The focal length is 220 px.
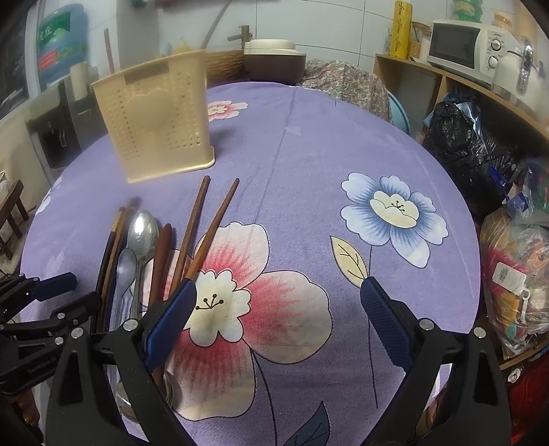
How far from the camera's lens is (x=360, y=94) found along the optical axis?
27.16 inches

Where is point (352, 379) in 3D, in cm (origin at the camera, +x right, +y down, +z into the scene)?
(5.2, 10.5, 11.1)

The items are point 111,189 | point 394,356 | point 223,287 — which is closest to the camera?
point 394,356

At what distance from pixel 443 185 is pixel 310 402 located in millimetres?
338

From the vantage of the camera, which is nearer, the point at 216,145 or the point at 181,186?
the point at 181,186

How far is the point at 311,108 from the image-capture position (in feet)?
1.445

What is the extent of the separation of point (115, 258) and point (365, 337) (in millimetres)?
228

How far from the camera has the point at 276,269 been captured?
17.3 cm

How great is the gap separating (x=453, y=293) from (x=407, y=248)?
70 millimetres

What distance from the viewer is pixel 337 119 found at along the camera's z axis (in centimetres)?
39.9

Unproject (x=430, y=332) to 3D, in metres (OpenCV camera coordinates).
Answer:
(0.058, 0.042, 0.058)

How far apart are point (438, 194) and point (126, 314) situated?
0.390 metres

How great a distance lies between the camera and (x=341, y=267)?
0.174 metres

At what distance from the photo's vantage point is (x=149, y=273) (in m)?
0.165

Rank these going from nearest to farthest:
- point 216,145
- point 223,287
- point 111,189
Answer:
point 223,287 < point 111,189 < point 216,145

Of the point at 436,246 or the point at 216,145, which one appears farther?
the point at 216,145

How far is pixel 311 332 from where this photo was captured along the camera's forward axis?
0.137 m

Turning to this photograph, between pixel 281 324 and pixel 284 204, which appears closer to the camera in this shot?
pixel 281 324

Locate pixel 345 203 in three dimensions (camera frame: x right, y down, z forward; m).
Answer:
(0.078, -0.021, 0.228)

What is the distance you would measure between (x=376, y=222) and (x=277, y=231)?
0.343 feet

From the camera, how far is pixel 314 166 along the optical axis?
276 mm

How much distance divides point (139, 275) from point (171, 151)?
0.527 ft

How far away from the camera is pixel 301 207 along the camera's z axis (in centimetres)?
22.3
